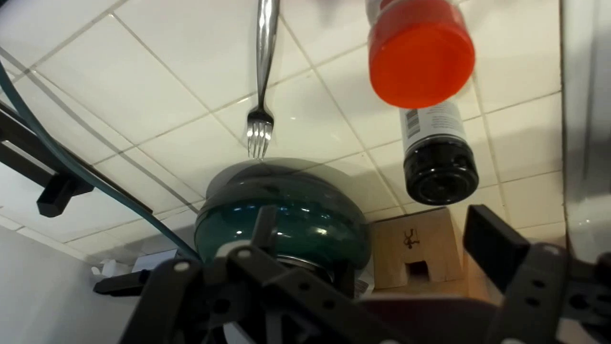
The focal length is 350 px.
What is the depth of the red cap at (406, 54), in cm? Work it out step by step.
True size ≈ 4.1 cm
Edge pixels: (369, 54), (474, 54)
Size in the image = 474 − 369 = 105 px
Depth = focal length × true size ÷ size in the image = 350 × 4.1 ÷ 105 = 13.7 cm
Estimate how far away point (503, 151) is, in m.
0.339
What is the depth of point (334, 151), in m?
0.360
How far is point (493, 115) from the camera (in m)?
0.307
